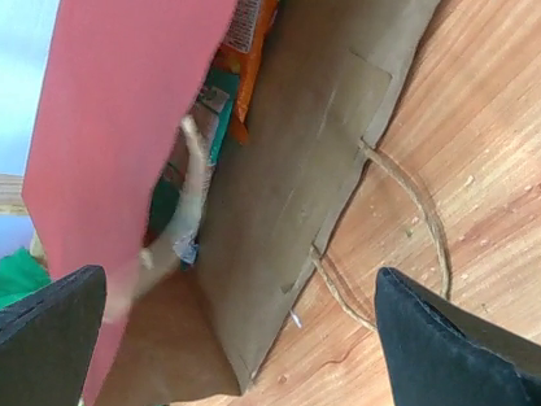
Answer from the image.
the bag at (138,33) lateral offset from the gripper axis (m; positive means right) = -0.057
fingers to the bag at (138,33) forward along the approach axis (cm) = 15.9
